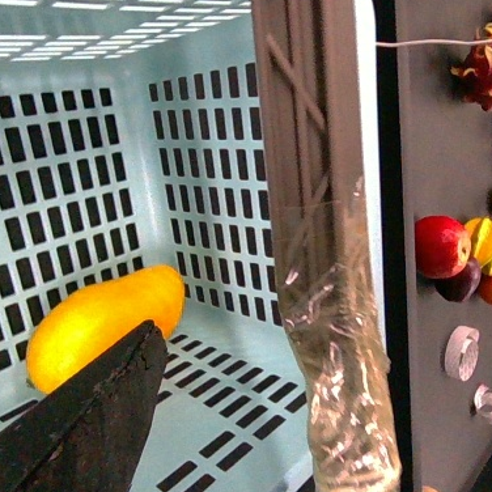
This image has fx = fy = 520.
Question: Which direction and how far sideways to align the fingertips with the basket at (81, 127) (cm)? Just the number. Count right as positive.
Answer: -17.5

Question: How far is the basket from where the picture was taken (cm)? Just the number.
Answer: 36.4

